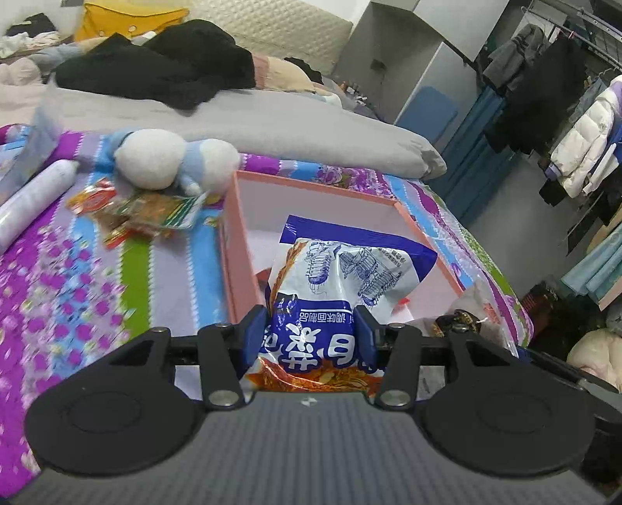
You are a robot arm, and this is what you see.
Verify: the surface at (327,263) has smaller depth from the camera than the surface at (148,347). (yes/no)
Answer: no
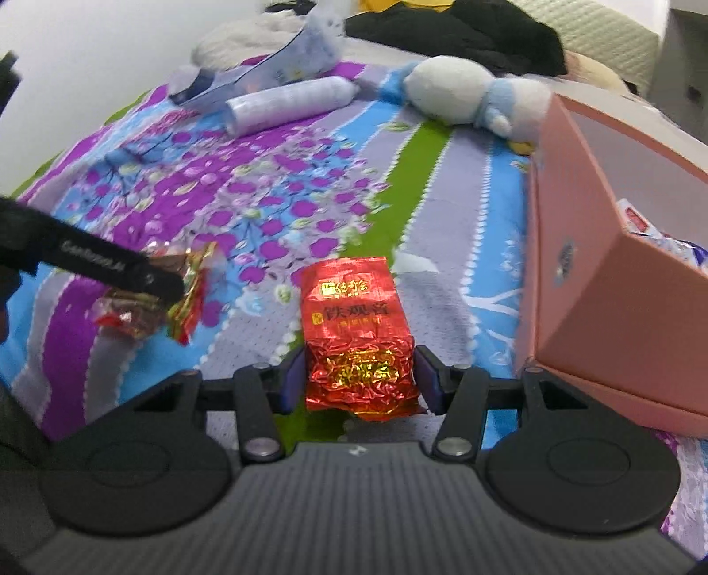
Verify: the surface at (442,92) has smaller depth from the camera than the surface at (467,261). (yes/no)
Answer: no
